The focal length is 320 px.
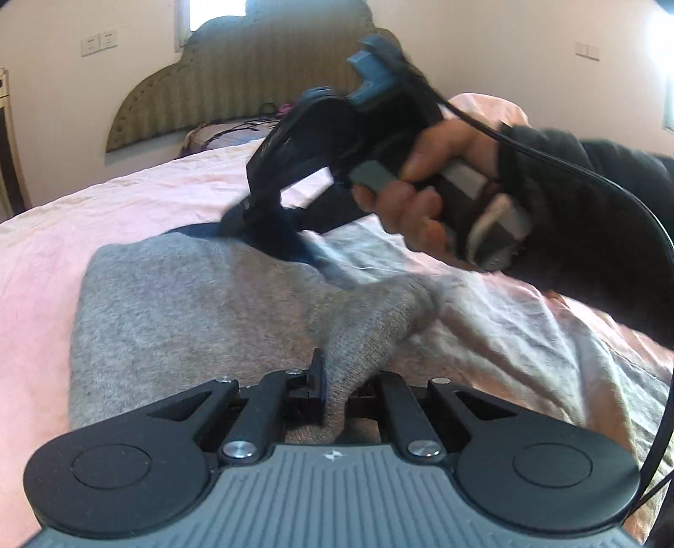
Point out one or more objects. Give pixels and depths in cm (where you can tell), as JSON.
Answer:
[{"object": "pink bedspread", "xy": [63, 228], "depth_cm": 37.0}, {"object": "grey knitted sweater", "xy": [190, 304]}, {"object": "black cable", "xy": [591, 175]}]

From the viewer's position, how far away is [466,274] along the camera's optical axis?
0.828 feet

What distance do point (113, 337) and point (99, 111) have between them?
54.21 inches

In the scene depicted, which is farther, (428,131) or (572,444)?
(428,131)

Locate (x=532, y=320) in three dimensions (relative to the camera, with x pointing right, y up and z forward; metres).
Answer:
(0.159, -0.031, 0.213)

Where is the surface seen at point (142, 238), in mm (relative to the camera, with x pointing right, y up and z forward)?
(-232, 53, 332)

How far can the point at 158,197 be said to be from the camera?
0.434 m

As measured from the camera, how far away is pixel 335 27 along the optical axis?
4.336ft

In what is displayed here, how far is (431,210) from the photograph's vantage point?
15.7cm

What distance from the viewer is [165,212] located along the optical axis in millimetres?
387

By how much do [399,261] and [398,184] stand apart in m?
0.120

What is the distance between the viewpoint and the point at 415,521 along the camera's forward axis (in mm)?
40

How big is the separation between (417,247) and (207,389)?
128 mm

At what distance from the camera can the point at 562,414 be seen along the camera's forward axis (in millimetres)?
148

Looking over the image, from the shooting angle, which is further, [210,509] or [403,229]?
[403,229]

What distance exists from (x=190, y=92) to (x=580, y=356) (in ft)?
5.100

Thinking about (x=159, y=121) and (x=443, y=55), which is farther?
(x=443, y=55)

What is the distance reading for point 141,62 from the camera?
3.069ft
